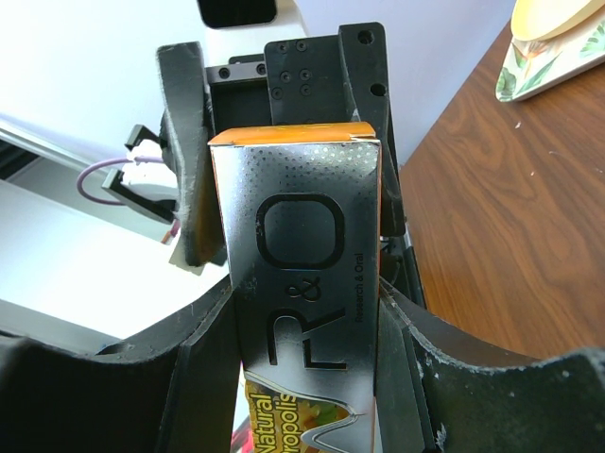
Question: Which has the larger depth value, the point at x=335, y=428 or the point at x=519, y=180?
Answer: The farther one is the point at x=519, y=180.

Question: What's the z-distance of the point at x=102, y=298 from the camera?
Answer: Around 2.468 m.

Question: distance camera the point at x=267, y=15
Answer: That's 0.201 m.

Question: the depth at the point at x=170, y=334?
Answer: That's 0.082 m.

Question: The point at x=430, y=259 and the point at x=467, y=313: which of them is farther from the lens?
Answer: The point at x=430, y=259 is the farther one.

